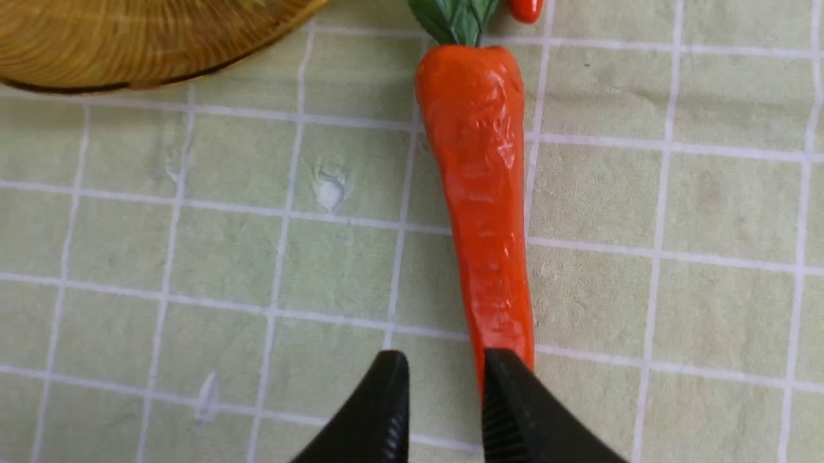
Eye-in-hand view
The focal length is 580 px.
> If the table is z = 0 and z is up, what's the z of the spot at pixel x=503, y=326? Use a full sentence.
The spot at pixel x=503, y=326 is 2.2 centimeters above the table.
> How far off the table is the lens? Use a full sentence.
The lens's height over the table is 23.0 centimeters.
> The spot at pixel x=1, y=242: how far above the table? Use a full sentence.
Measured up from the table, the spot at pixel x=1, y=242 is at 0.0 centimeters.
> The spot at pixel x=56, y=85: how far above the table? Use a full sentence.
Measured up from the table, the spot at pixel x=56, y=85 is at 3.6 centimeters.
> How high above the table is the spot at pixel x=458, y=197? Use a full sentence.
The spot at pixel x=458, y=197 is 3.0 centimeters above the table.
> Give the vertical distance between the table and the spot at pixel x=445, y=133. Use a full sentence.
The spot at pixel x=445, y=133 is 3.5 centimeters above the table.
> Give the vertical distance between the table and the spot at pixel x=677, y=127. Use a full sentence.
Relative to the table, the height of the spot at pixel x=677, y=127 is 0.0 centimeters.
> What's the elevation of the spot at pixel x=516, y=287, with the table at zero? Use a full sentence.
Relative to the table, the height of the spot at pixel x=516, y=287 is 2.3 centimeters.
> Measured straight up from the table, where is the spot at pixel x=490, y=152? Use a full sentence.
The spot at pixel x=490, y=152 is 3.6 centimeters above the table.
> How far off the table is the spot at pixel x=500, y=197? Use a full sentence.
The spot at pixel x=500, y=197 is 3.2 centimeters above the table.
